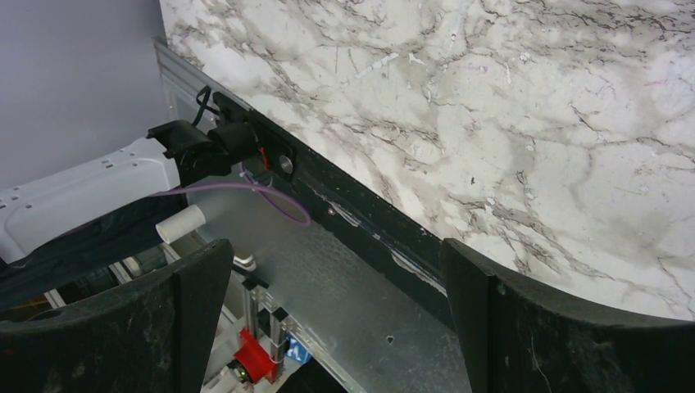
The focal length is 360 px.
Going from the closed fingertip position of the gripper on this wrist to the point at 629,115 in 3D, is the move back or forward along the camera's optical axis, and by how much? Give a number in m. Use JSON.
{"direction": "forward", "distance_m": 0.094}

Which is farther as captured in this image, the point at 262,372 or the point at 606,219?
the point at 262,372

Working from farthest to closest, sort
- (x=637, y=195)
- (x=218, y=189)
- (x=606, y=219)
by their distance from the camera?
(x=218, y=189) > (x=606, y=219) > (x=637, y=195)

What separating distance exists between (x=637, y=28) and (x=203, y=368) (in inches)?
11.82

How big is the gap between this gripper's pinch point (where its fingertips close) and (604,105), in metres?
0.229

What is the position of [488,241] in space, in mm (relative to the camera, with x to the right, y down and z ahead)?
(145, 44, 371)

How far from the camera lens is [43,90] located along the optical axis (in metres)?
0.576

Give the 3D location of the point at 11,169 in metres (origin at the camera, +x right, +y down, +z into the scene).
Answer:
(-0.578, -0.051, 0.599)

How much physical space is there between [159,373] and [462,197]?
12.86 inches

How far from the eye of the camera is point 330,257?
60.0 centimetres

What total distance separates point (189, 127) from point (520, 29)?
419mm

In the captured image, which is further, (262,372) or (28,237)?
(262,372)

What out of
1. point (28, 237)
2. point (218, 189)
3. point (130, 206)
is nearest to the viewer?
point (28, 237)

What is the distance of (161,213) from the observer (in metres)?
0.926

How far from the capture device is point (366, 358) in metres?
0.684

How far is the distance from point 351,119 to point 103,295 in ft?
1.189

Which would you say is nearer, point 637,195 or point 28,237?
point 637,195

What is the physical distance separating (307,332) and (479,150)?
648mm

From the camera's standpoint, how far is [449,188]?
0.373 meters

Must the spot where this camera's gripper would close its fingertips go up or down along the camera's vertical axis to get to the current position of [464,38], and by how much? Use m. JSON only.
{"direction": "up", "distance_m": 0.152}

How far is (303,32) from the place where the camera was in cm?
40.6

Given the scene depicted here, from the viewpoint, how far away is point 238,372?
103.3 centimetres

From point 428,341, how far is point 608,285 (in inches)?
10.94

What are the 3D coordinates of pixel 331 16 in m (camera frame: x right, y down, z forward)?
(-0.020, -0.191, 0.371)

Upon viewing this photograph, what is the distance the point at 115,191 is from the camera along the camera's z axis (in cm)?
41.7

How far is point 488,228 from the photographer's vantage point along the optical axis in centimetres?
36.4

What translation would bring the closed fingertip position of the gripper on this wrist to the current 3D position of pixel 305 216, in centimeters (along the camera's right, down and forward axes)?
(-6.7, 1.1, 43.7)
